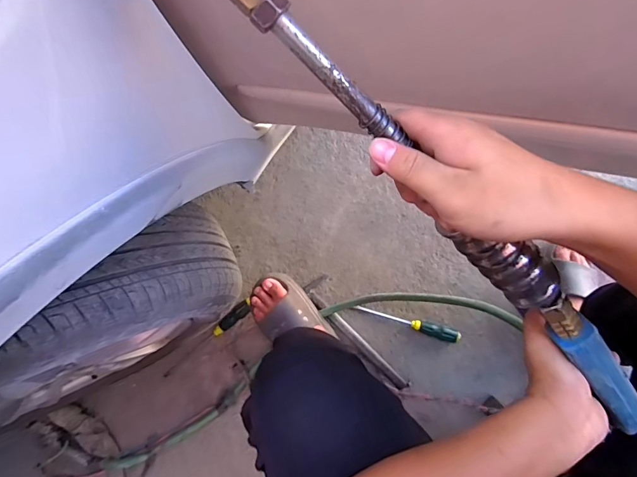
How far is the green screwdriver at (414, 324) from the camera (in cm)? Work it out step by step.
Edges: (356, 306), (460, 340)
Physical size across the line of sight: about 24.4 cm
Size in pixels = sqrt((460 - 356)^2 + (340 - 306)^2) = 109 px
Focal length: about 390 px
Depth = focal length * physical size / size in pixels = 390 * 24.4 / 109 = 87.3 cm
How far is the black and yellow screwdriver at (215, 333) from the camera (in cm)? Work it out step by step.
Edges: (165, 377), (249, 299)
Physical size across the line of sight: about 25.8 cm
Size in pixels = sqrt((249 - 165)^2 + (377 - 299)^2) = 115 px
Depth = focal length * physical size / size in pixels = 390 * 25.8 / 115 = 87.5 cm
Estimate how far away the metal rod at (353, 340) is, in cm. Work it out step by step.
Edges: (309, 293), (406, 389)
Physical size across the line of sight: about 30.1 cm
Size in pixels = sqrt((406 - 309)^2 + (389 - 293)^2) = 136 px
Depth = focal length * physical size / size in pixels = 390 * 30.1 / 136 = 86.3 cm
